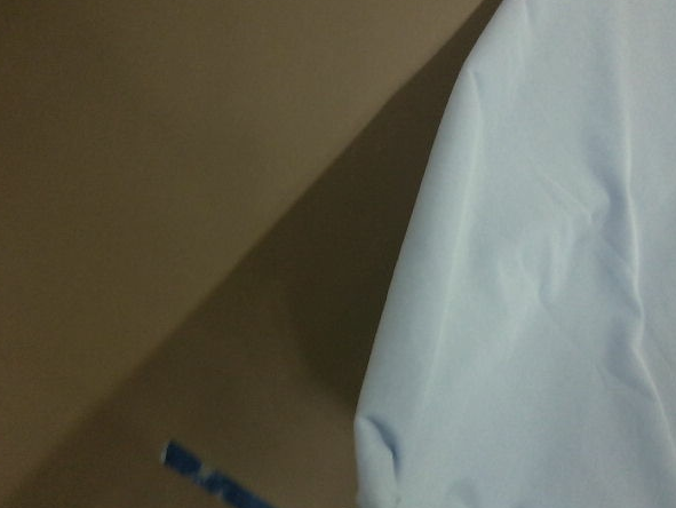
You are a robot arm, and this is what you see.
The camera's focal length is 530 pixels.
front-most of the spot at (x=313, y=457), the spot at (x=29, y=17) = the spot at (x=29, y=17)
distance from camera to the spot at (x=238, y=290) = 25.7cm
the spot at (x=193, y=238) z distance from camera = 25.0cm
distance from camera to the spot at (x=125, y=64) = 24.0cm
